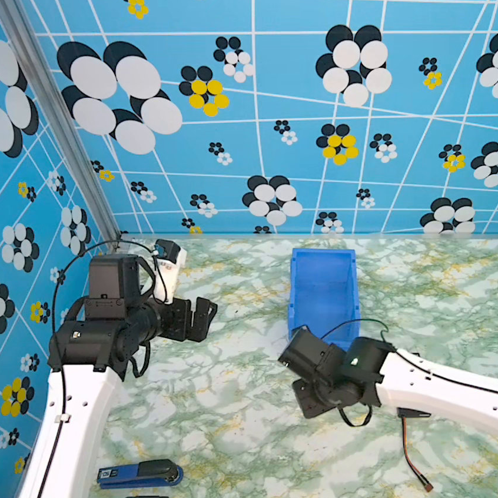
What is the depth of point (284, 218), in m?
1.224
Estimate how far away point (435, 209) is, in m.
1.198
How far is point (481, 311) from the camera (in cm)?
106.4
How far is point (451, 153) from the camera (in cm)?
107.2
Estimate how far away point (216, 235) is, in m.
1.228
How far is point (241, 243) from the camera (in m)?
1.215
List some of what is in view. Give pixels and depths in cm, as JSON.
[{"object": "red black wire", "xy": [423, 481], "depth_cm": 81.6}]
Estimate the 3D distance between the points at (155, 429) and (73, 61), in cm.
77.4
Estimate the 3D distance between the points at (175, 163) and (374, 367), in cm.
77.3
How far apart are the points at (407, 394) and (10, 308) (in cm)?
76.2
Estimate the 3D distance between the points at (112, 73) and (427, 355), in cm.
92.1
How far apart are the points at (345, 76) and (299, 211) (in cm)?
39.1
